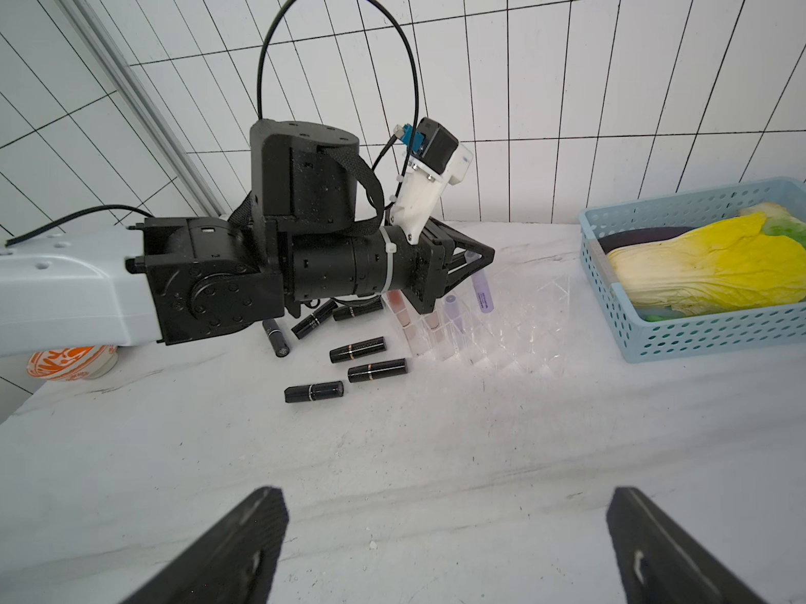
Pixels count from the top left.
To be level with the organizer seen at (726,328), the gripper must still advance 10.7 inches.
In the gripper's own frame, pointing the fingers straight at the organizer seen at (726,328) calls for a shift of 12.1 inches right and 4.0 inches down.
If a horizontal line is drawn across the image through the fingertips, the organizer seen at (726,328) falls above it.
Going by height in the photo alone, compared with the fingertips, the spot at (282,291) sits higher.
